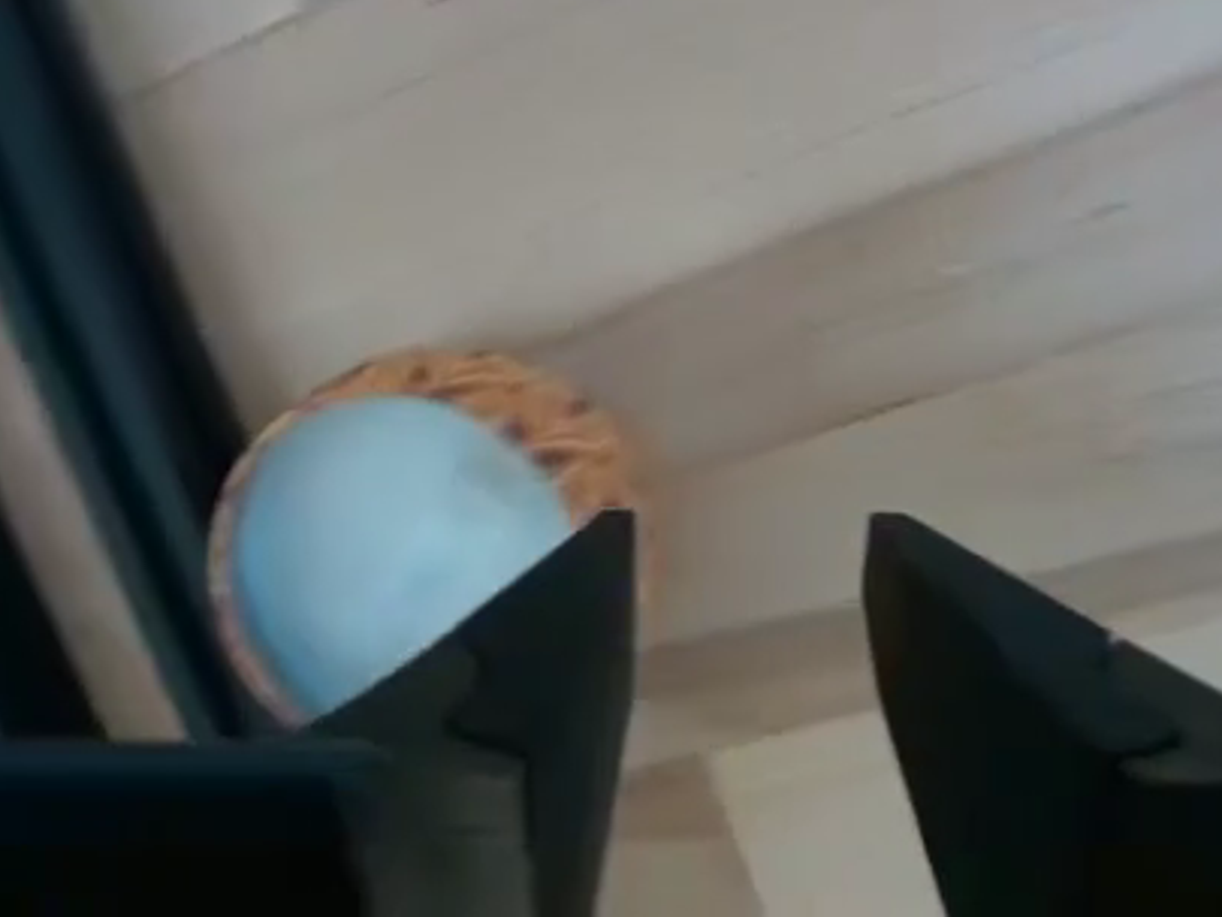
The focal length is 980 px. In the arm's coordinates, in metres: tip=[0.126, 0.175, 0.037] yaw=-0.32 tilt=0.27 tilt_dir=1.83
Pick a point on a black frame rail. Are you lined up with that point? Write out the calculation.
Black frame rail: pixel (1, 285)
Spot straight below the gripper: (770, 458)
Error right in the picture ≈ -0.130 m
Error up in the picture ≈ 0.030 m
Picture right, in the arm's axes = (cos(yaw), sin(yaw)) = (cos(-0.32), sin(-0.32)) = (0.949, -0.315)
Picture up, in the arm's axes = (-sin(yaw), cos(yaw)) = (0.315, 0.949)
Move = error right × picture right + error up × picture up = -0.130 × (0.949, -0.315) + 0.030 × (0.315, 0.949) = (-0.114, 0.069) m
New position = tip + move = (0.126, 0.175) + (-0.114, 0.069) = (0.012, 0.244) m
Length of the move = √((-0.114)² + 0.069²) = 0.133 m
Lined up (within 0.02 m)? 0.133 ≥ 0.02, so no
